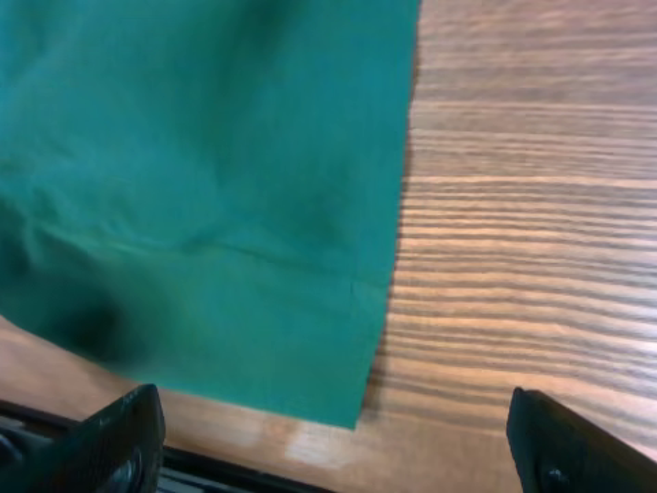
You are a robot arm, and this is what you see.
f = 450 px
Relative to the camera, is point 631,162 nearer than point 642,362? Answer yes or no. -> Yes
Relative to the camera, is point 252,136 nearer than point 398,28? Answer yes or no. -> No
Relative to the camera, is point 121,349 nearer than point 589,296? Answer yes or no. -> No
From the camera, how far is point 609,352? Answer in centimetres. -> 20.5 centimetres
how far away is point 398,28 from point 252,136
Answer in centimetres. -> 9.1 centimetres
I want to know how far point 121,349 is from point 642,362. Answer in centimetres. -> 35.0 centimetres
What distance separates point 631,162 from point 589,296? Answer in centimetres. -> 6.3 centimetres
